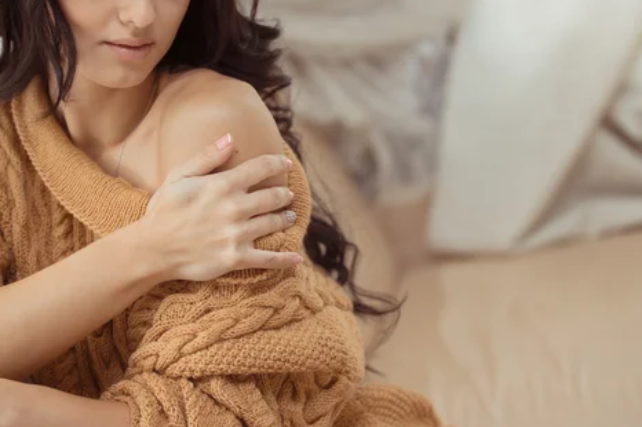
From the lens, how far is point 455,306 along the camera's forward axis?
217 cm

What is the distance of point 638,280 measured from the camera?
2.15m

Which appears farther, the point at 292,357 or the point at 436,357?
the point at 436,357

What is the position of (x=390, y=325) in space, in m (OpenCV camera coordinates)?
(0.12, 0.19, 1.84)

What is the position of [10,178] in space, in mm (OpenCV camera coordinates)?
(-360, -41, 1271)

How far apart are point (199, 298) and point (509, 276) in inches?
48.8

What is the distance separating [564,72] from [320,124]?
0.53 metres

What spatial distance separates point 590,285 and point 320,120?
2.10ft

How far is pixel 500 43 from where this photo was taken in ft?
7.77

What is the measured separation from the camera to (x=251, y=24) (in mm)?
1357

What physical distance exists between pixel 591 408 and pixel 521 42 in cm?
88

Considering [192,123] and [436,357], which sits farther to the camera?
[436,357]

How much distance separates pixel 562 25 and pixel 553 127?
219mm

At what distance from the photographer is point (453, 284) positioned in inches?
89.6

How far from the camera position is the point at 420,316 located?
84.5 inches

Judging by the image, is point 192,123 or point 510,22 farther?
point 510,22

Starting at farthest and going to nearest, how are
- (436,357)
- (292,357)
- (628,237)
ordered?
(628,237)
(436,357)
(292,357)

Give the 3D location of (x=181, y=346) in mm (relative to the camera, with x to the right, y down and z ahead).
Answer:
(-141, 134, 1108)

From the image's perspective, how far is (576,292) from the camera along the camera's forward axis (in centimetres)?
214

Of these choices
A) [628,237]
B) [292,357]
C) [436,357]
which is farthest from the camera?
[628,237]

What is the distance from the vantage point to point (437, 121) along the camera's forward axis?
2.50 meters

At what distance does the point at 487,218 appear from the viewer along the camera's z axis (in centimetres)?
237

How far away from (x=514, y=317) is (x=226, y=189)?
1.09 m
